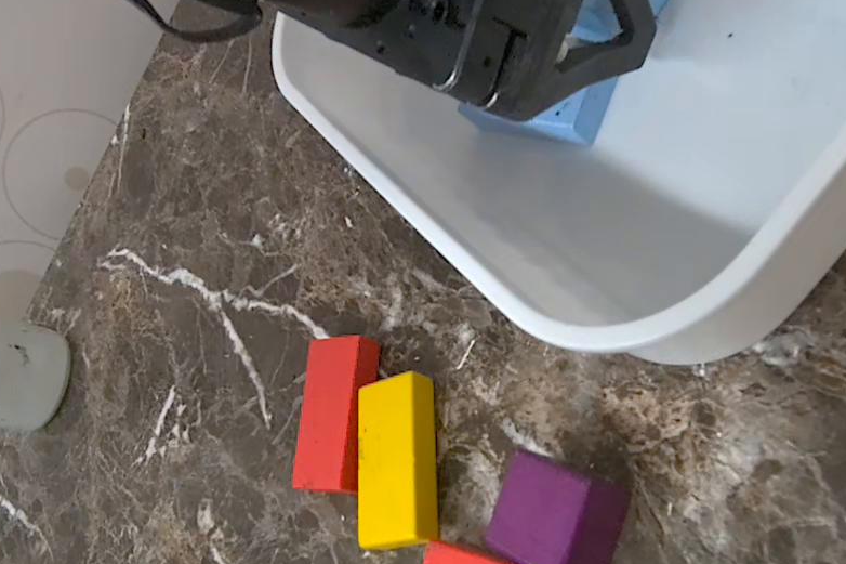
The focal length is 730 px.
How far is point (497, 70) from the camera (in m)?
0.187
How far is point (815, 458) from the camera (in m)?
0.203
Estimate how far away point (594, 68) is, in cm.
23.0
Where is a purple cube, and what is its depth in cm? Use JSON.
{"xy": [554, 528], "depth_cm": 21.2}
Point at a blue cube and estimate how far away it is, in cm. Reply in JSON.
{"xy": [568, 128], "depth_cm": 26.4}
